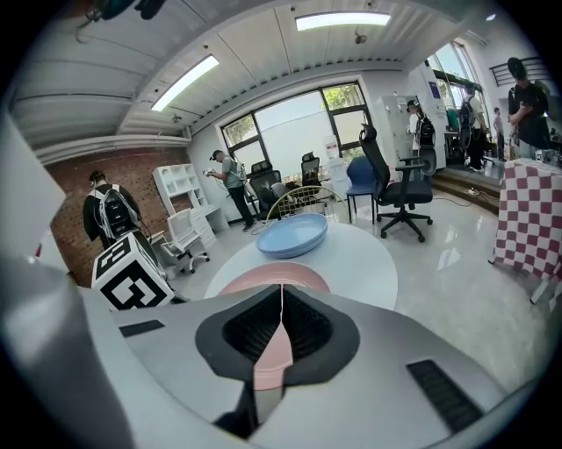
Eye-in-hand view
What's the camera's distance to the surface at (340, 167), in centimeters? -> 231.5 centimeters.
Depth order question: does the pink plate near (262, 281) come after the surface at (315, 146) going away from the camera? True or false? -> False.
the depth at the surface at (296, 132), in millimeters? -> 2704 millimeters.
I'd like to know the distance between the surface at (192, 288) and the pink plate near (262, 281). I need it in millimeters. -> 1645 millimeters.
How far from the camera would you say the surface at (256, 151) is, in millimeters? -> 3024 millimeters.
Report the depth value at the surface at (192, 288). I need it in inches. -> 53.1 inches.
